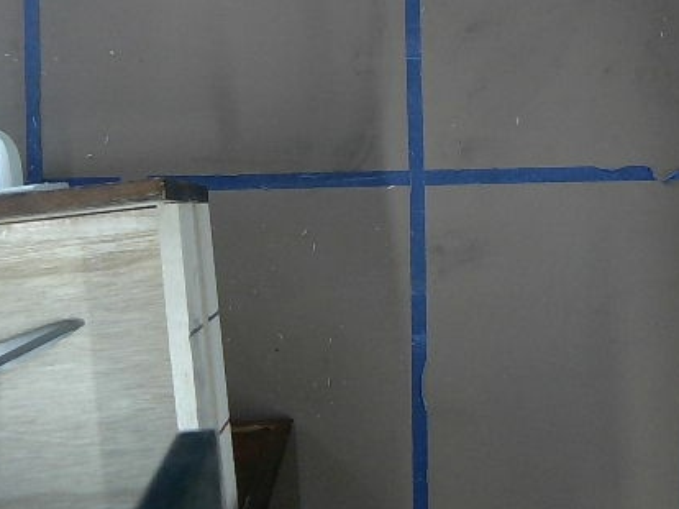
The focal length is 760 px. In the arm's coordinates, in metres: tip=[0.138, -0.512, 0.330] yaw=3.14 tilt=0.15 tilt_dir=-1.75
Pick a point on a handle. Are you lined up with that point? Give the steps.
Handle: at (9, 174)
Where the gripper would land: (399, 284)
Error right in the image ≈ -0.229 m
Error up in the image ≈ 0.075 m
Image right, in the arm's axes = (cos(yaw), sin(yaw)) = (cos(3.14), sin(3.14)) = (-1.000, 0.002)
Image up, in the arm's axes = (-sin(yaw), cos(yaw)) = (-0.002, -1.000)
Move = error right × image right + error up × image up = -0.229 × (-1.000, 0.002) + 0.075 × (-0.002, -1.000) = (0.229, -0.075) m
New position = tip + move = (0.138, -0.512) + (0.229, -0.075) = (0.367, -0.587) m
Length of the move = √(0.229² + (-0.075)²) = 0.241 m
Lined up (within 0.02 m)? 0.241 ≥ 0.02, so no
